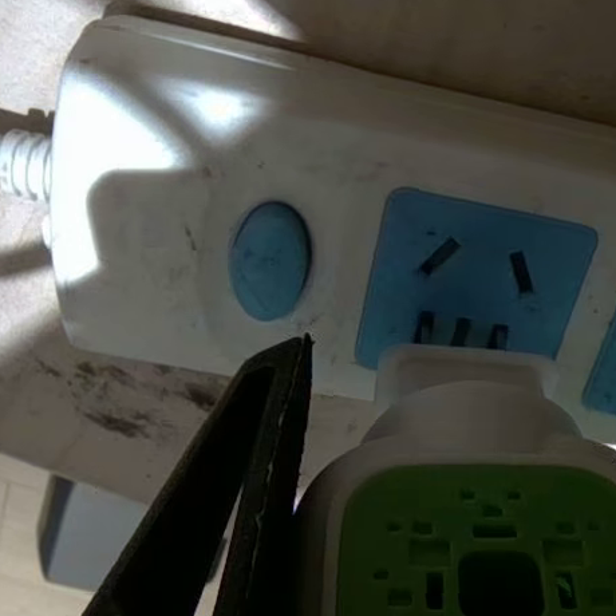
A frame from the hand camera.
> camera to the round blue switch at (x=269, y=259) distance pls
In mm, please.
144
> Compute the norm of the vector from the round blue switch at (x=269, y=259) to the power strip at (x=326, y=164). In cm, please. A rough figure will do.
2
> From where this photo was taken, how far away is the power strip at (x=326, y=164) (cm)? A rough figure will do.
13
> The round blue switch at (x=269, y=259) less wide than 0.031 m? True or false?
True.
